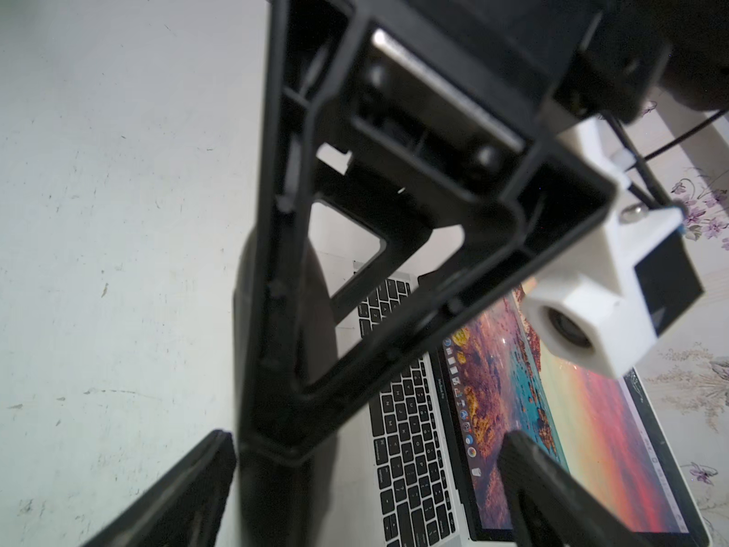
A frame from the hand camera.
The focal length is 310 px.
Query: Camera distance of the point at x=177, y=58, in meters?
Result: Roughly 0.339 meters.
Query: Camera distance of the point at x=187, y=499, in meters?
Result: Roughly 0.070 meters.
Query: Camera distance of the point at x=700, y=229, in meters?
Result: Roughly 0.439 meters.
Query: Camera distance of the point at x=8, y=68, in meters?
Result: Roughly 0.234 meters.
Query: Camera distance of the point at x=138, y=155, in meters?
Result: Roughly 0.273 meters.
